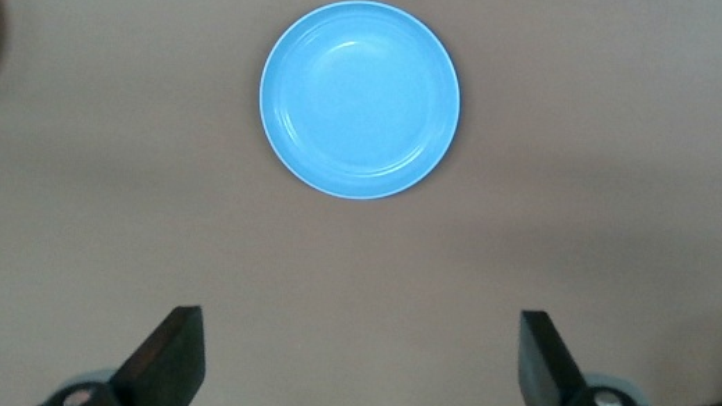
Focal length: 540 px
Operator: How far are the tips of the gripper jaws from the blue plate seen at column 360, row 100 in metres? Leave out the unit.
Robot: 0.40
